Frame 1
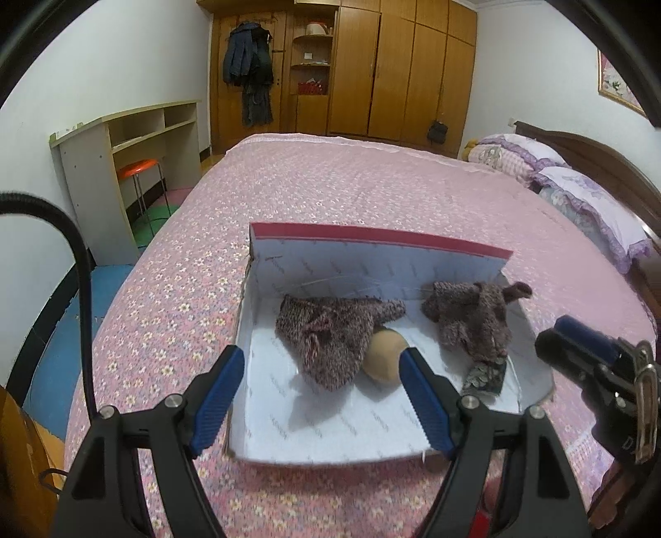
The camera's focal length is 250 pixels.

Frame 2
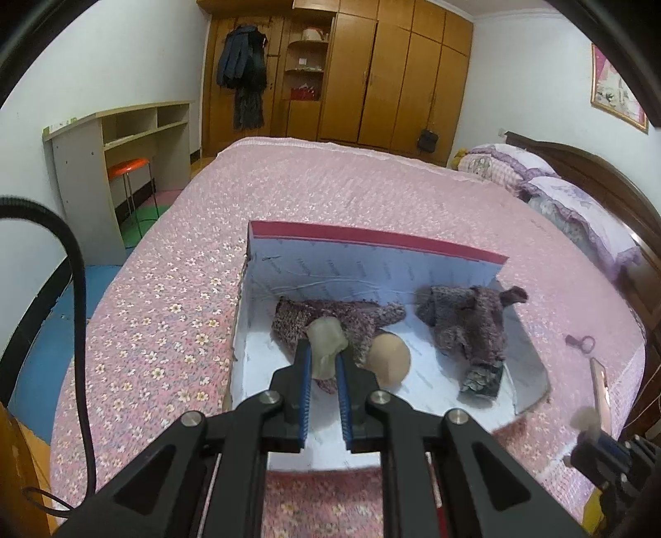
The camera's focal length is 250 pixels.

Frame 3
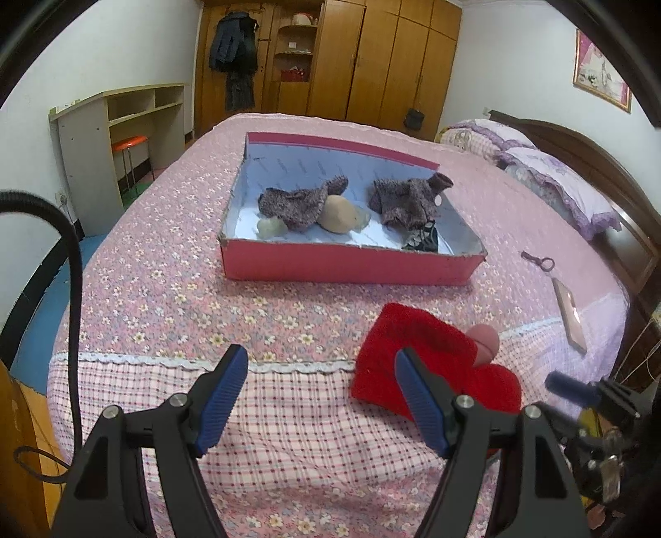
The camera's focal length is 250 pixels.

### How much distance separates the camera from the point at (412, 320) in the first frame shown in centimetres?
25.5 centimetres

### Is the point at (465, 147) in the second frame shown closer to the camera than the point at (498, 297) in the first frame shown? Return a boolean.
False

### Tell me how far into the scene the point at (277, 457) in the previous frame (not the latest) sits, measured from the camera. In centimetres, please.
14.7 centimetres

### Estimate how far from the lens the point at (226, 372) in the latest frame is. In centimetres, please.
9.3 centimetres

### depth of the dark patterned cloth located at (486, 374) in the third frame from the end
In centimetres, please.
18.2 centimetres

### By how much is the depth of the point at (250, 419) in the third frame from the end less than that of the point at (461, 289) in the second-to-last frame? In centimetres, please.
5.2 centimetres

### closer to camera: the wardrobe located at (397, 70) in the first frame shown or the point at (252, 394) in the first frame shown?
The point at (252, 394) in the first frame shown

